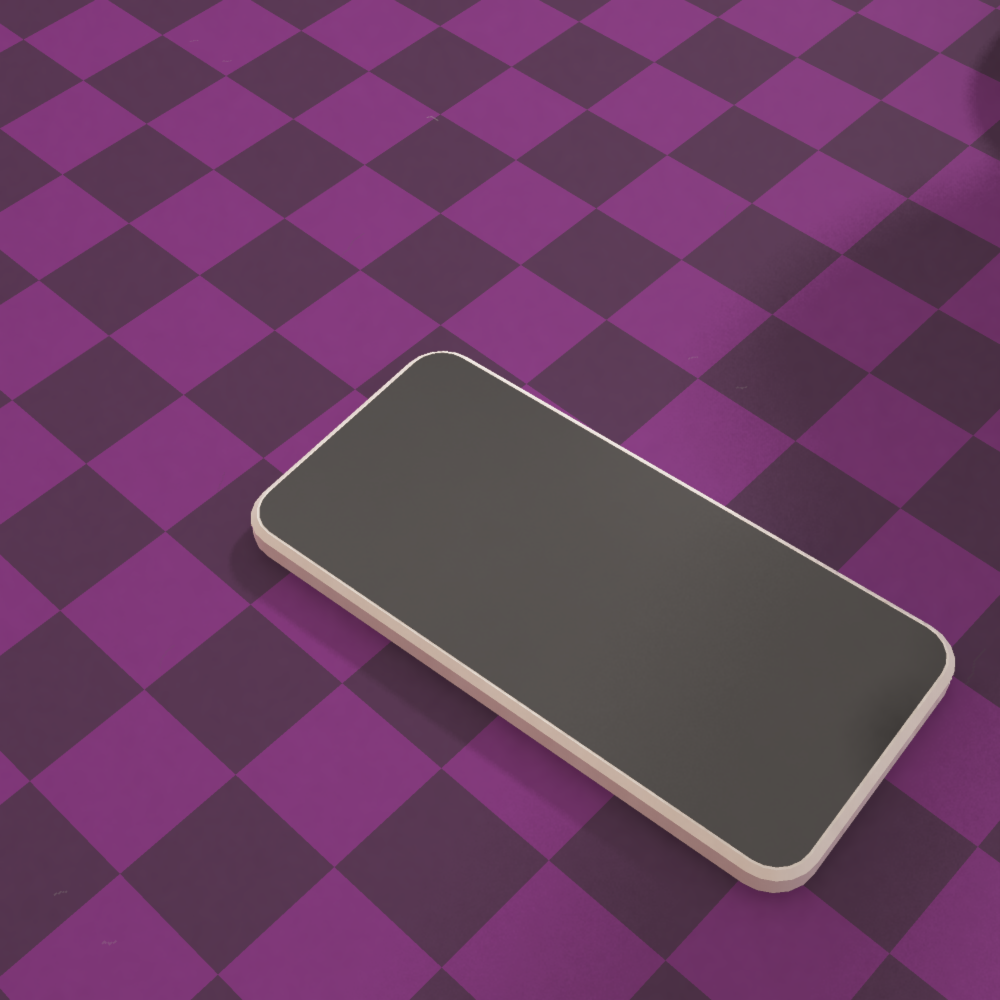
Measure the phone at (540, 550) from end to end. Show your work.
True span ≈ 14.1 cm
Edge pixels: (348, 418), (878, 783)
Apparent span = sqrt((878 - 348)^2 + (783 - 418)^2) = 644 px
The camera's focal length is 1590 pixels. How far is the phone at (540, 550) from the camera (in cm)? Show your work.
Distance = focal length * true span / apparent span = 1590 * 14.1 / 644 = 34.8 cm
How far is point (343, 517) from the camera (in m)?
0.343
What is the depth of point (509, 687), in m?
0.316
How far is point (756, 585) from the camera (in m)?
0.330
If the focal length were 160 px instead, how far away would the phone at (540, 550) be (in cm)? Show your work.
Distance = focal length * true span / apparent span = 160 * 14.1 / 644 = 3.5 cm
